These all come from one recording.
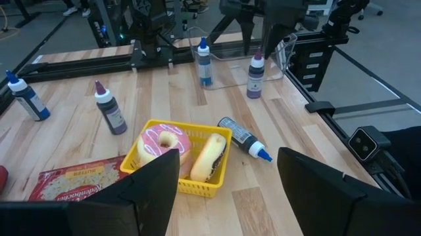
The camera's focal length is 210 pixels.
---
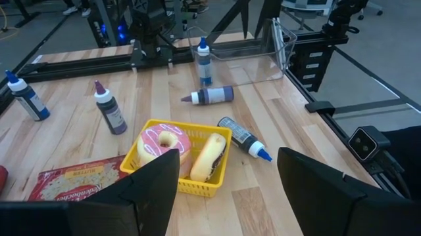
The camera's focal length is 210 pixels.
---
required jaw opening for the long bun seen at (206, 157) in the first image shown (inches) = 1.3
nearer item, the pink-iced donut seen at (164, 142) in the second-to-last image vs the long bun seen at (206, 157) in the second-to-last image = long bun
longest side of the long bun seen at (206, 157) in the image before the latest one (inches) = 3.0
